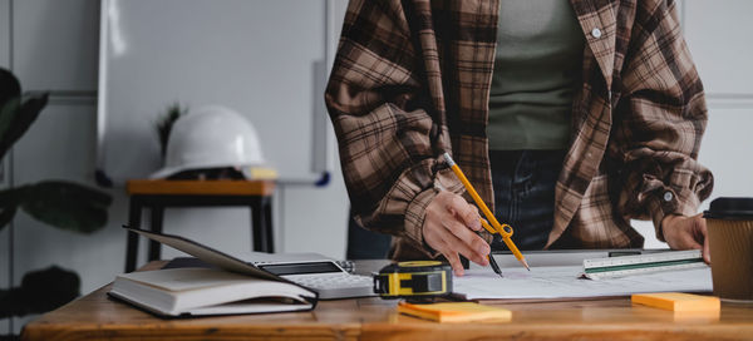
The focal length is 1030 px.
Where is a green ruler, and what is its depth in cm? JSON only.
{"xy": [641, 263], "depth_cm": 124.0}
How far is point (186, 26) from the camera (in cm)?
288.8
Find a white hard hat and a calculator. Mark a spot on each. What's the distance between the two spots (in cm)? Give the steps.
White hard hat: pixel (211, 142), depth: about 254.6 cm
Calculator: pixel (324, 278), depth: about 113.3 cm
Difference across the image: about 40.0 cm
Depth difference = 254.6 - 113.3 = 141.3 cm
Straight-line distance = sqrt(difference across the image^2 + depth difference^2) = sqrt(40.0^2 + 141.3^2) = 146.9 cm
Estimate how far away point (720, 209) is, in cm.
109.6
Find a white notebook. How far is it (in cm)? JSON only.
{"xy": [210, 293], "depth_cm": 96.0}
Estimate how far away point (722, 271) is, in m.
1.102
